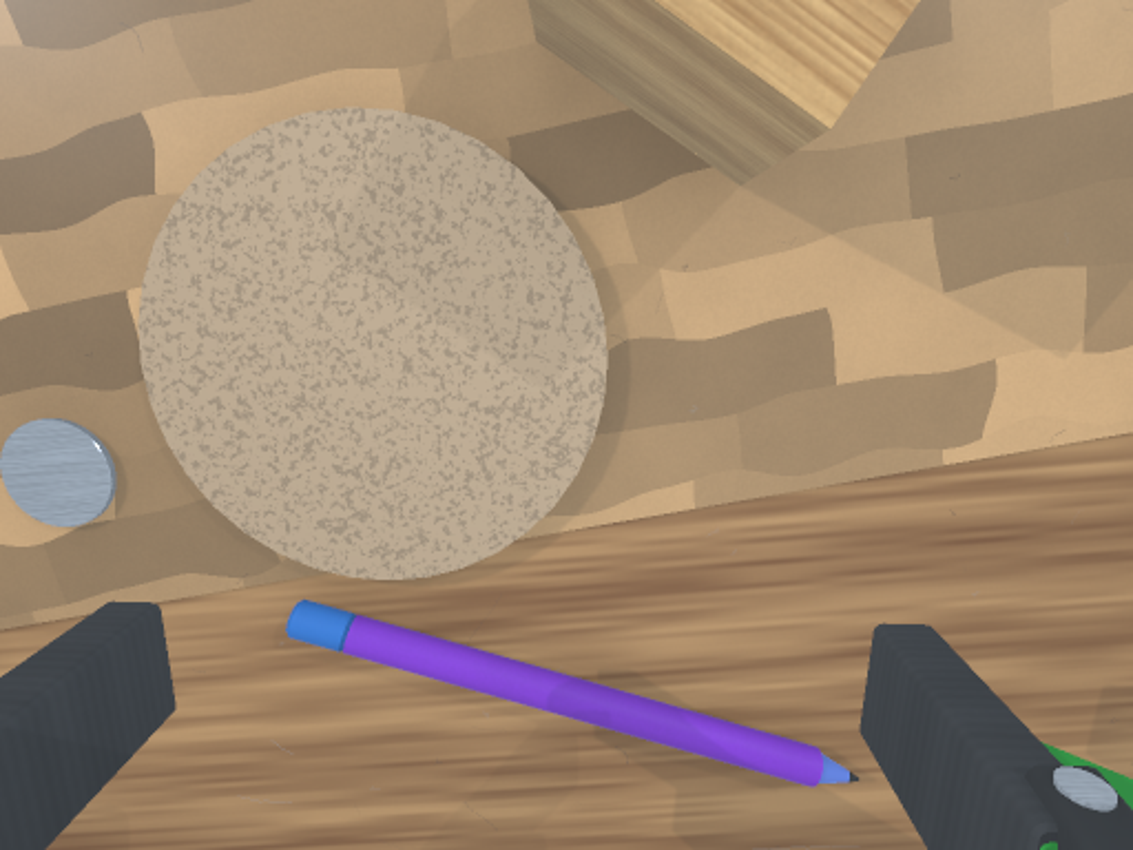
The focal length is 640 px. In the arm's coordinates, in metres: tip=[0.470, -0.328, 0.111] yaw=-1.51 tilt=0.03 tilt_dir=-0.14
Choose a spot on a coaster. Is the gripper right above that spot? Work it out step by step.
Coaster: pixel (372, 344)
Spot straight below the gripper: (539, 526)
Offset right in the image ≈ -0.035 m
Offset up in the image ≈ 0.040 m
Image right, in the arm's axes = (cos(yaw), sin(yaw)) = (cos(-1.51), sin(-1.51)) = (0.061, -0.998)
Image up, in the arm's axes = (-sin(yaw), cos(yaw)) = (0.998, 0.061)
Move = offset right × image right + offset up × image up = -0.035 × (0.061, -0.998) + 0.040 × (0.998, 0.061) = (0.038, 0.037) m
Goal = tip + move = (0.470, -0.328) + (0.038, 0.037) = (0.508, -0.291) m
Distance to move = √(0.038² + 0.037²) = 0.053 m
Lined up (within 0.02 m)? 0.053 ≥ 0.02, so no
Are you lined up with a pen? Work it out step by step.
Pen: pixel (563, 693)
Spot straight below the gripper: (539, 526)
Offset right in the image ≈ 0.006 m
Offset up in the image ≈ -0.037 m
Image right, in the arm's axes = (cos(yaw), sin(yaw)) = (cos(-1.51), sin(-1.51)) = (0.061, -0.998)
Image up, in the arm's axes = (-sin(yaw), cos(yaw)) = (0.998, 0.061)
Move = offset right × image right + offset up × image up = 0.006 × (0.061, -0.998) + (-0.037) × (0.998, 0.061) = (-0.037, -0.008) m
Goal = tip + move = (0.470, -0.328) + (-0.037, -0.008) = (0.433, -0.336) m
Distance to move = √((-0.037)² + (-0.008)²) = 0.038 m
Lined up (within 0.02 m)? 0.038 ≥ 0.02, so no
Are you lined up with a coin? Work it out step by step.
Coin: pixel (58, 472)
Spot straight below the gripper: (539, 526)
Offset right in the image ≈ -0.108 m
Offset up in the image ≈ 0.011 m
Image right, in the arm's axes = (cos(yaw), sin(yaw)) = (cos(-1.51), sin(-1.51)) = (0.061, -0.998)
Image up, in the arm's axes = (-sin(yaw), cos(yaw)) = (0.998, 0.061)
Move = offset right × image right + offset up × image up = -0.108 × (0.061, -0.998) + 0.011 × (0.998, 0.061) = (0.004, 0.108) m
Goal = tip + move = (0.470, -0.328) + (0.004, 0.108) = (0.474, -0.220) m
Distance to move = √(0.004² + 0.108²) = 0.108 m
Lined up (within 0.02 m)? 0.108 ≥ 0.02, so no
